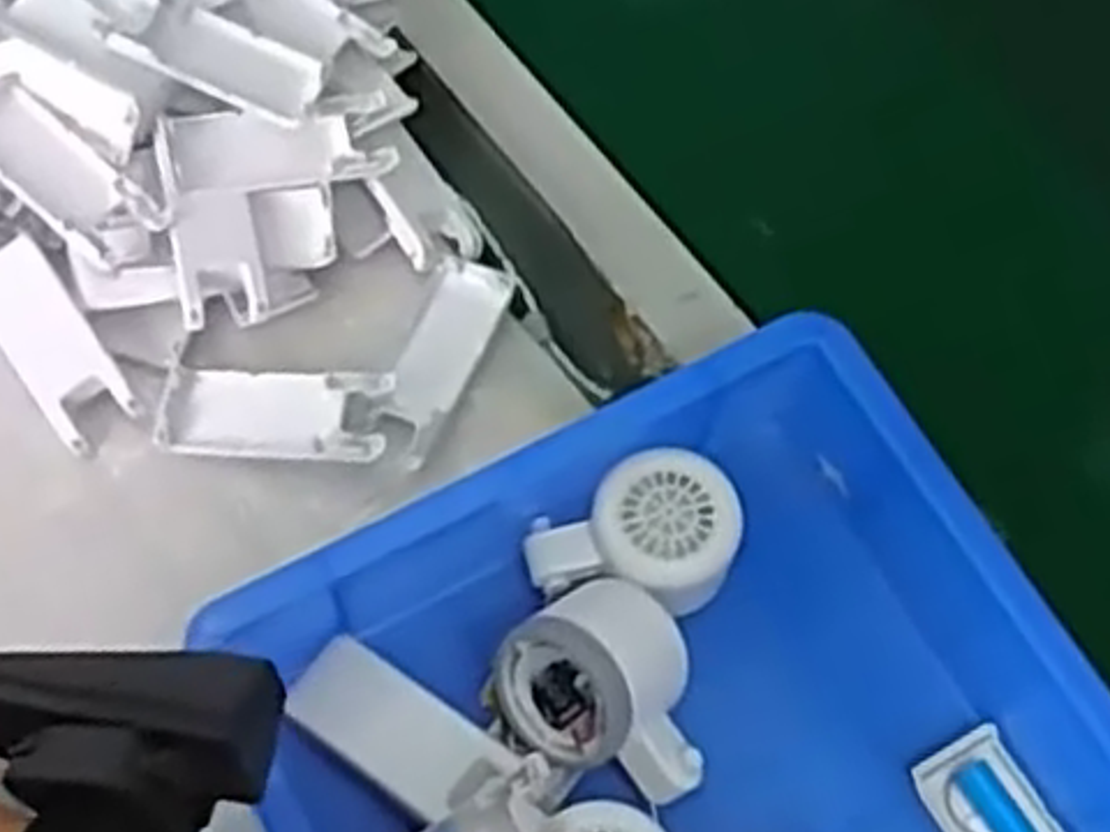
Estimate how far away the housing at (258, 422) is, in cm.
66.7
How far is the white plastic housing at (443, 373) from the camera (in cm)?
67.0
